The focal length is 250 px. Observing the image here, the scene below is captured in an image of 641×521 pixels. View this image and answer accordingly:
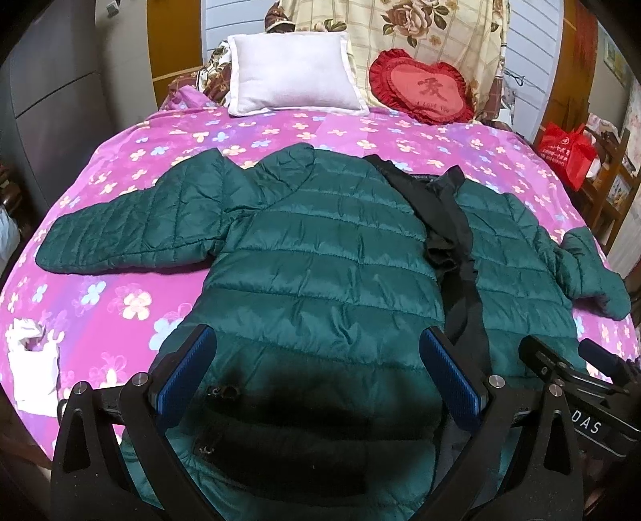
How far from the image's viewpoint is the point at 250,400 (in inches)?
5.49

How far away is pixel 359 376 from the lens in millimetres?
154

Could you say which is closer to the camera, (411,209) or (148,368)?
(148,368)

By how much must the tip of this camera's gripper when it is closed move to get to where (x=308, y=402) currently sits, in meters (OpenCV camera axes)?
(-0.005, 0.056, 0.011)

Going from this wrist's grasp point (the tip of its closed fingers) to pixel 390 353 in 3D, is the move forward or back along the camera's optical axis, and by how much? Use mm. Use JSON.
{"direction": "forward", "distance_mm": 33}

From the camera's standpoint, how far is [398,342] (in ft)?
0.56

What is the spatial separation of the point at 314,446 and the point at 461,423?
3.85 inches

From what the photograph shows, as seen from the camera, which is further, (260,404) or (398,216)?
(398,216)

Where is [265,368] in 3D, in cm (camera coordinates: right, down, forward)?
(-3.5, 7.1, 15.4)

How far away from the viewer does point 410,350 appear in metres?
0.17

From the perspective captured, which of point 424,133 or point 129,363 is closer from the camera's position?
point 129,363

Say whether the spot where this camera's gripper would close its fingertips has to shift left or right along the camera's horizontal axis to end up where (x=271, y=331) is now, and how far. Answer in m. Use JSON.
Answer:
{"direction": "left", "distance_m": 0.033}

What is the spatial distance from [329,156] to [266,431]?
1.113ft

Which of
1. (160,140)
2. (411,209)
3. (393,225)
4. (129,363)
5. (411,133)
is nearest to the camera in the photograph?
(129,363)

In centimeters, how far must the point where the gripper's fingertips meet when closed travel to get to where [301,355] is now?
4.5

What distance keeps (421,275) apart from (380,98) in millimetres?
862

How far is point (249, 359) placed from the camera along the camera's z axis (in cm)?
15.6

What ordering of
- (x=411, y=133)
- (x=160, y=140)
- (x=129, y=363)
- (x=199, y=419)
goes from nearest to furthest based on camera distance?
1. (x=199, y=419)
2. (x=129, y=363)
3. (x=160, y=140)
4. (x=411, y=133)

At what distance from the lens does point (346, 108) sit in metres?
0.65

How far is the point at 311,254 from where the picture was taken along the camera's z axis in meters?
0.22

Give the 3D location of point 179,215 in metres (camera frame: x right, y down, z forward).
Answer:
(-0.147, -0.050, 0.232)

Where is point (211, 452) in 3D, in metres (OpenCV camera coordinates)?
(-0.067, 0.120, 0.111)

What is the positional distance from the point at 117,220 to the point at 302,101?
0.58 metres

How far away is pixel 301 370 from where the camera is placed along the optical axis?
156mm

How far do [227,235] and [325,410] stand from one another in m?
0.18

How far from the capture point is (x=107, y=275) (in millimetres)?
225

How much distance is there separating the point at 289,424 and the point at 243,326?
0.251ft
